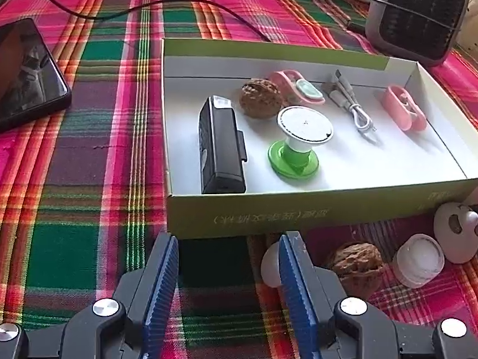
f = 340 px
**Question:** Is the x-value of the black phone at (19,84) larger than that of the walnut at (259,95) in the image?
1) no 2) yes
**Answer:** 1

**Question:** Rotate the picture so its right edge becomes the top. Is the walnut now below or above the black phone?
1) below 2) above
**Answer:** 2

